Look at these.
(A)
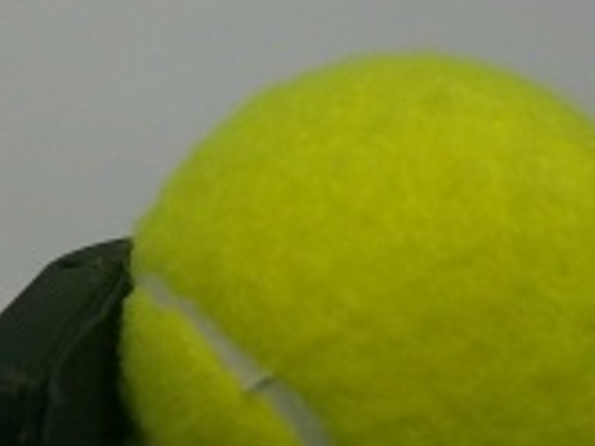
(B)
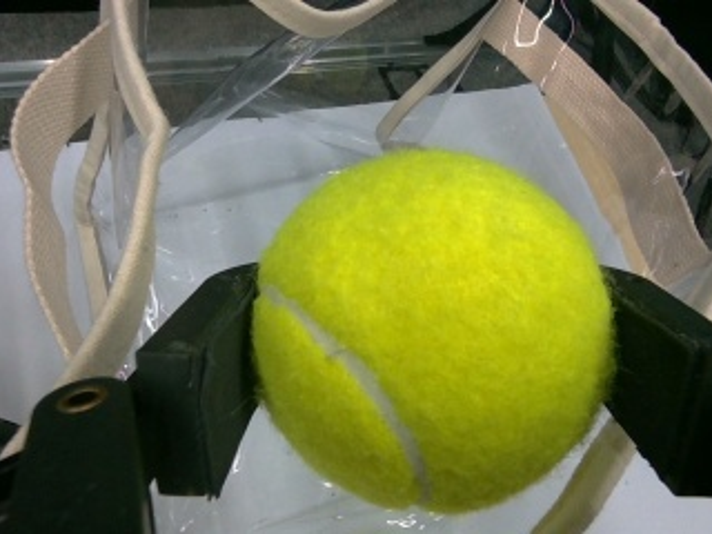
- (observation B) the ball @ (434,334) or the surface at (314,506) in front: the ball @ (434,334)
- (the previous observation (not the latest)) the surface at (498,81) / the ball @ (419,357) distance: 0.03 m
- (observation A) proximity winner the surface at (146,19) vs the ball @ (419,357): the ball @ (419,357)
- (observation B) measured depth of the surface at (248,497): 0.26 m
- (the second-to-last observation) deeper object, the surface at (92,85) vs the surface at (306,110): the surface at (92,85)
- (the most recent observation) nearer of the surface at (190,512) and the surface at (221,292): the surface at (221,292)
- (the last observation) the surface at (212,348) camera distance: 0.07 m
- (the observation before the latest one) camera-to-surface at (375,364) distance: 0.07 m
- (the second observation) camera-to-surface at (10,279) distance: 0.29 m
